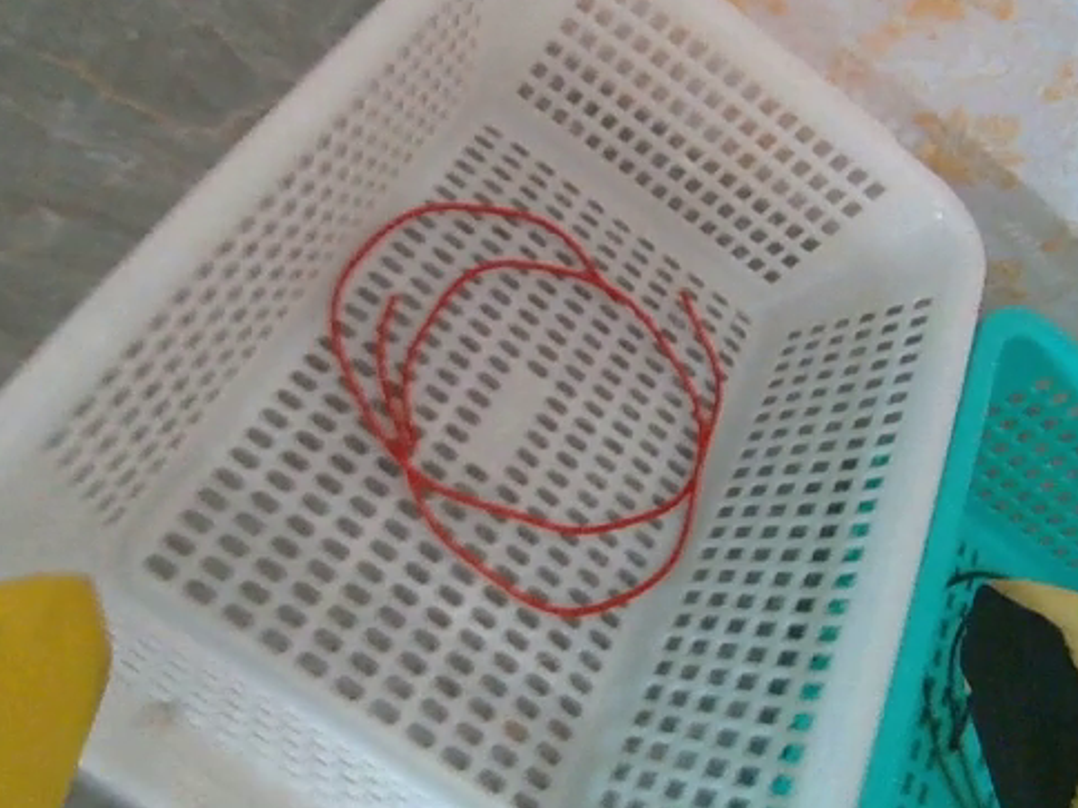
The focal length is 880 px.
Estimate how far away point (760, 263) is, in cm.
44.2
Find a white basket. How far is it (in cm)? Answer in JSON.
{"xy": [321, 677], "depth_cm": 31.1}
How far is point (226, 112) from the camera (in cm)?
38.9
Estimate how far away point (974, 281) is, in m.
0.37
